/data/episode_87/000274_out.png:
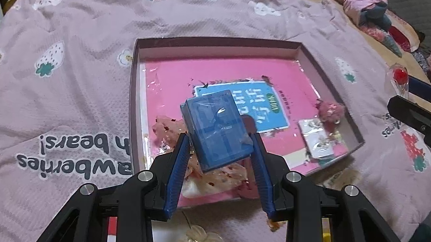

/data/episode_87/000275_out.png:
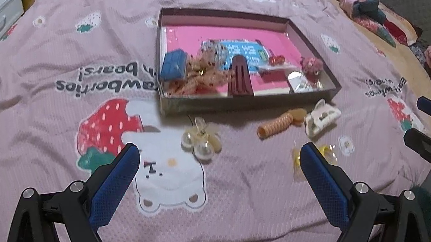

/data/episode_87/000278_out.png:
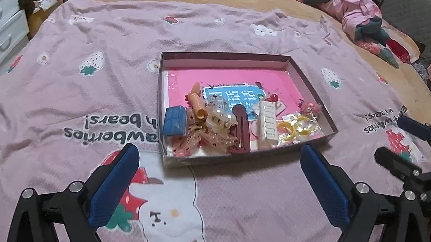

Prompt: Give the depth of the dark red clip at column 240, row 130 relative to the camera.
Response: About 303 mm.

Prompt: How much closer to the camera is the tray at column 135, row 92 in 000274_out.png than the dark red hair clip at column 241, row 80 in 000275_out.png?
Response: 66 mm.

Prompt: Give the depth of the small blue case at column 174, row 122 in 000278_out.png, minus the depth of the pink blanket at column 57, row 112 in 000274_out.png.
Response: 83 mm.

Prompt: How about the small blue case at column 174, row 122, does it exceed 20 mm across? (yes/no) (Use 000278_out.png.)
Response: Yes.

